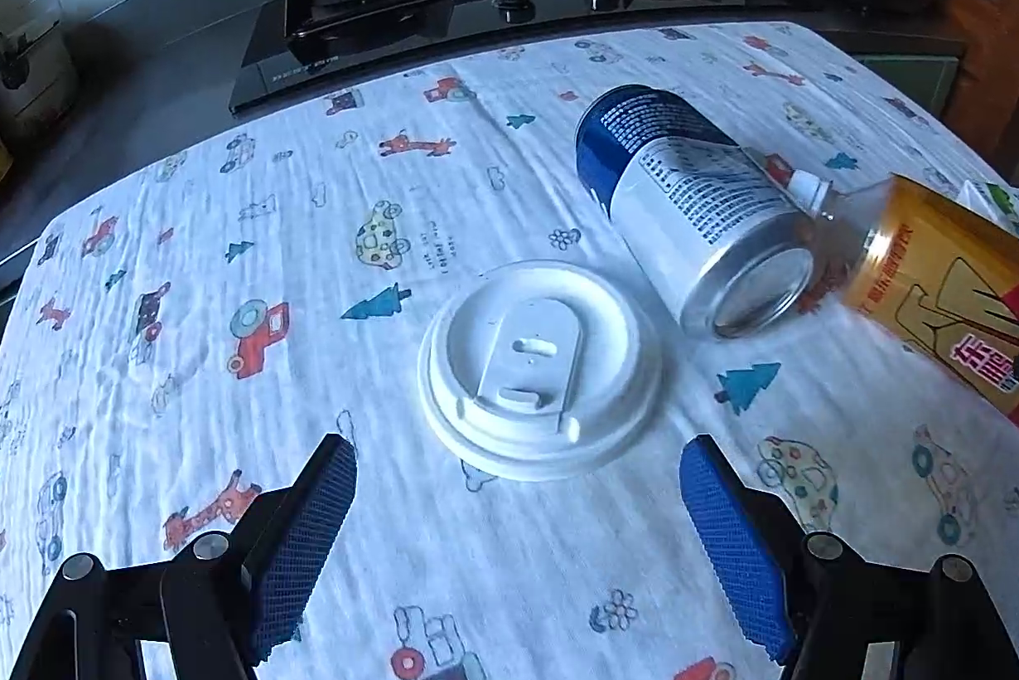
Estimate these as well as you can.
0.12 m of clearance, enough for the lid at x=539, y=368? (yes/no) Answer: yes
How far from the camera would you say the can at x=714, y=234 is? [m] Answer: 0.154
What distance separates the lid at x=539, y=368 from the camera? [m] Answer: 0.174
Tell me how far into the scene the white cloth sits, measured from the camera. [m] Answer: 0.141
